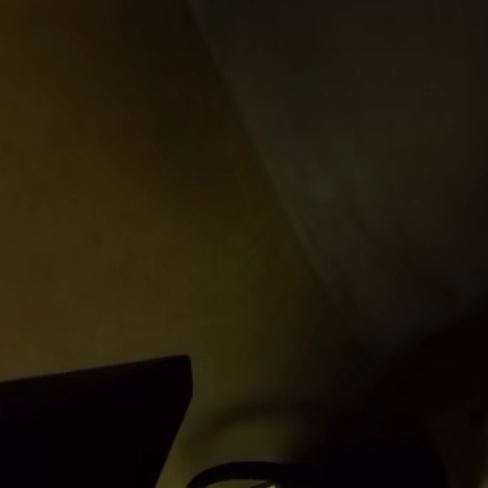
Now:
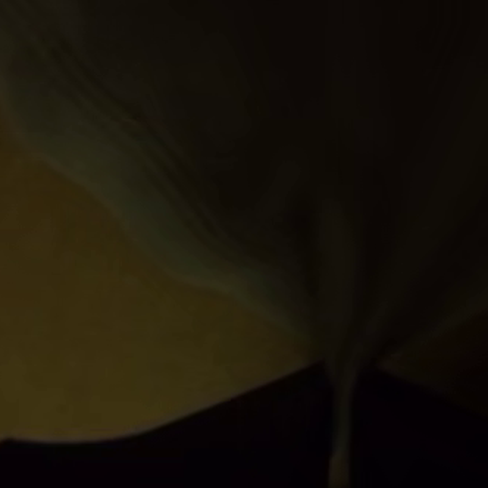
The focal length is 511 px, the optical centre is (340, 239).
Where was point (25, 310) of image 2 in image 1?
[120, 158]
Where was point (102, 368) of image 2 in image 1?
[161, 224]
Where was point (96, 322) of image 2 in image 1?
[177, 179]
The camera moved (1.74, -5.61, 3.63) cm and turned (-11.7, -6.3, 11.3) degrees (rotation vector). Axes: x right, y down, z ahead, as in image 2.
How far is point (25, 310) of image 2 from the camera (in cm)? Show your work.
In image 1: (120, 158)
Lens distortion: too large to triangulate
Depth ≈ 9.9 cm
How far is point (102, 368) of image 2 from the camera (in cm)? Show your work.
In image 1: (161, 224)
Lens distortion: too large to triangulate
Depth ≈ 11.0 cm
